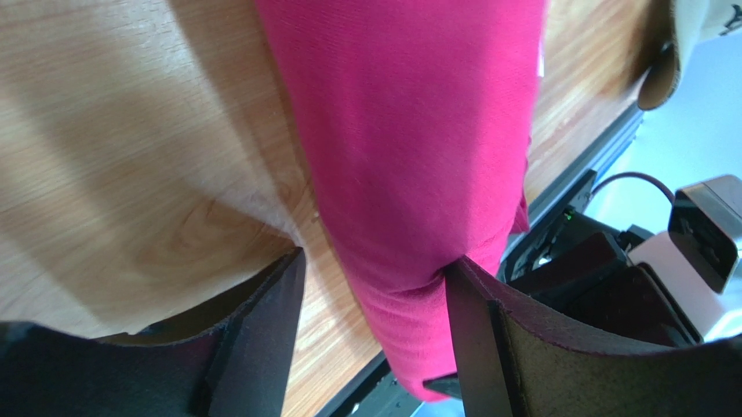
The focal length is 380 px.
Q1. how far from the roll seen at column 410, row 157 are the gripper tips right now
No need to be exact.
A1. 0.05 meters.

